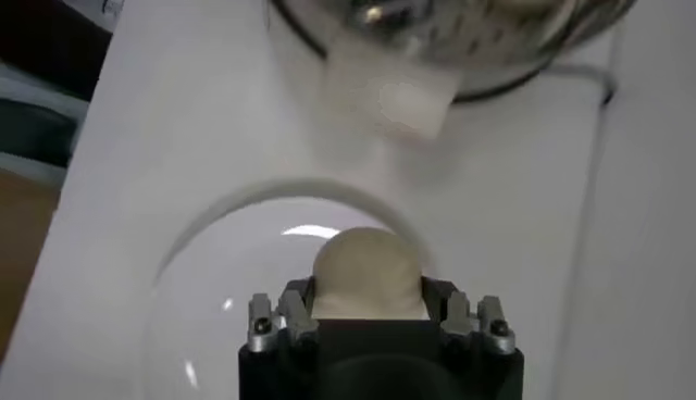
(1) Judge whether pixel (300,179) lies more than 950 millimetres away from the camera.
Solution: no
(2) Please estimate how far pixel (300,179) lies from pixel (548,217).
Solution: about 311 millimetres
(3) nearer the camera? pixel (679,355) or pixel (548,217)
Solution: pixel (679,355)
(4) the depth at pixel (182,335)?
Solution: about 367 millimetres
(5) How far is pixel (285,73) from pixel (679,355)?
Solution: about 474 millimetres
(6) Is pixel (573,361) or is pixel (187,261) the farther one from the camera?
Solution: pixel (573,361)
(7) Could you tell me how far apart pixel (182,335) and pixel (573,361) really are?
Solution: about 449 millimetres
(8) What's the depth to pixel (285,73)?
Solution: about 406 millimetres
